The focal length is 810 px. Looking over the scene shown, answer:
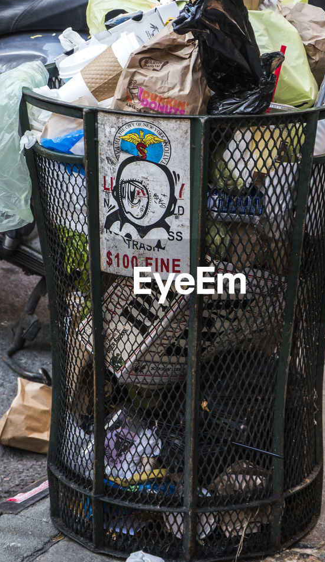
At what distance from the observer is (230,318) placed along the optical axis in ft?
6.81

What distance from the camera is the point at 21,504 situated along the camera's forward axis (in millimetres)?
2513

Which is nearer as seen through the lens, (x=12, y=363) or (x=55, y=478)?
(x=55, y=478)

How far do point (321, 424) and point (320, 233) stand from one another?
2.06ft

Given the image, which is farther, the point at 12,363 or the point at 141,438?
the point at 12,363

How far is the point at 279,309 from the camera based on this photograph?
210 cm

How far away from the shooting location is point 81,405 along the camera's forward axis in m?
2.30

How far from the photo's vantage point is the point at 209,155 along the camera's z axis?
190 centimetres

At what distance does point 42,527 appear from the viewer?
94.5 inches

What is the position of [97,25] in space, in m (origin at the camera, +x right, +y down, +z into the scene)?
(-0.22, -0.86, 2.71)

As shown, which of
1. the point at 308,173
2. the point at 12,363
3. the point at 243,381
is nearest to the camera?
the point at 308,173

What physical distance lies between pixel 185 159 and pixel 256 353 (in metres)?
0.58

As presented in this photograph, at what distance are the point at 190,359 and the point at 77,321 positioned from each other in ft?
1.20

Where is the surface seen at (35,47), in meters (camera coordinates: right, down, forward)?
(-0.54, -0.99, 3.41)

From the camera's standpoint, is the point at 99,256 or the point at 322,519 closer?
the point at 99,256

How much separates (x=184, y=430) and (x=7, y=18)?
7.15ft

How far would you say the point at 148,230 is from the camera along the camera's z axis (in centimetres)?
194

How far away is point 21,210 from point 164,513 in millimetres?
922

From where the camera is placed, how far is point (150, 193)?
1914 millimetres

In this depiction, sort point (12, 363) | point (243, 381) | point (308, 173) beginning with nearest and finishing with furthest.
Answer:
point (308, 173) < point (243, 381) < point (12, 363)

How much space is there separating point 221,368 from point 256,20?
0.97 m

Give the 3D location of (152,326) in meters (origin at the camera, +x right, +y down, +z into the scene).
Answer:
(-0.03, 0.12, 2.06)

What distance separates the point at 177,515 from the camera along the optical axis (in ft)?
7.26
